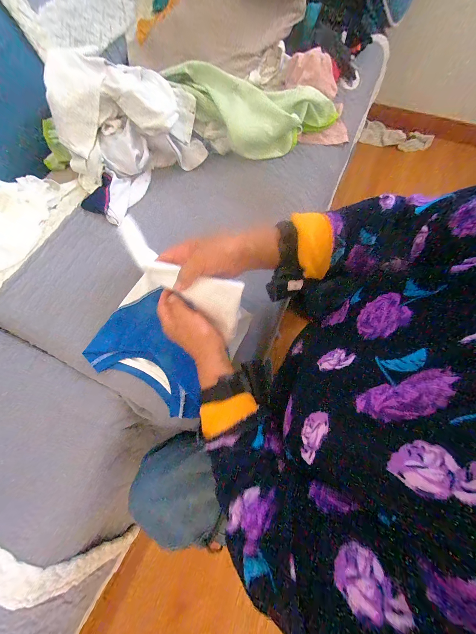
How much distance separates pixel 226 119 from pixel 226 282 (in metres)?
0.443

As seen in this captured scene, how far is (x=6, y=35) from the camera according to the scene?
46.9 centimetres

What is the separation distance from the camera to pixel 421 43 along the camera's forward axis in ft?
2.044

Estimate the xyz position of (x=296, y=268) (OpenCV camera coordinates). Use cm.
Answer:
(8.1, -6.7, 30.9)

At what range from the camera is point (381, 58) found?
0.766 metres

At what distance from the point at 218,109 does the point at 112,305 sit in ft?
1.584

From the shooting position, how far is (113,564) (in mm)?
544

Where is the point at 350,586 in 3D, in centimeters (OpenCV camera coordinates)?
(6.6, 15.7, 13.1)

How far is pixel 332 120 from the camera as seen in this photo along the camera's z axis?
56.1 cm

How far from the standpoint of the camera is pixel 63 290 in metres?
0.451

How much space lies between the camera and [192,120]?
51.1 cm

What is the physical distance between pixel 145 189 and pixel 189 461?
1.892ft

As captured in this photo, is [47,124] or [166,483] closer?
[166,483]

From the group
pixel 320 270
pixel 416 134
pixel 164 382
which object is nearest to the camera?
pixel 320 270

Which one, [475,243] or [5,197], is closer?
[475,243]

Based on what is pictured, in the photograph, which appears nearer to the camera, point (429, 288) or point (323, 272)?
point (429, 288)

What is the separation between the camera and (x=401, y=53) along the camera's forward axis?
0.641 metres

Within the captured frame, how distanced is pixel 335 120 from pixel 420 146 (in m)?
0.937

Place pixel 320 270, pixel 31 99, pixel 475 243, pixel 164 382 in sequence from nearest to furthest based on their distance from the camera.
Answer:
1. pixel 475 243
2. pixel 320 270
3. pixel 164 382
4. pixel 31 99

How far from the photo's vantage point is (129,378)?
0.415 m

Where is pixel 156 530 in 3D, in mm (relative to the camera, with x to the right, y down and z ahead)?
(-108, 283, 298)

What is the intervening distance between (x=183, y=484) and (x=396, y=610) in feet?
0.899

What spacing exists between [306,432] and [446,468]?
10.9 cm
